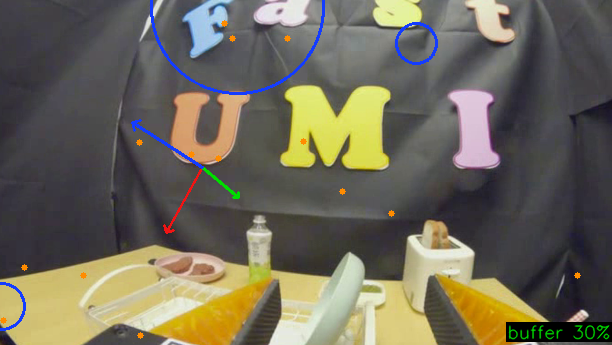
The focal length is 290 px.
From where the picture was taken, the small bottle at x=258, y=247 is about 65 cm away.
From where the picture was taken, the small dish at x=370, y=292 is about 62 cm away.
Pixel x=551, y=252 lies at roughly 68 cm from the camera.
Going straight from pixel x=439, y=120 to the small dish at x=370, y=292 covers 60 cm.
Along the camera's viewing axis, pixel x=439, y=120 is 80 cm out.
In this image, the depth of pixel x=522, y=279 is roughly 71 cm.
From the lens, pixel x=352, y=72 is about 86 cm away.
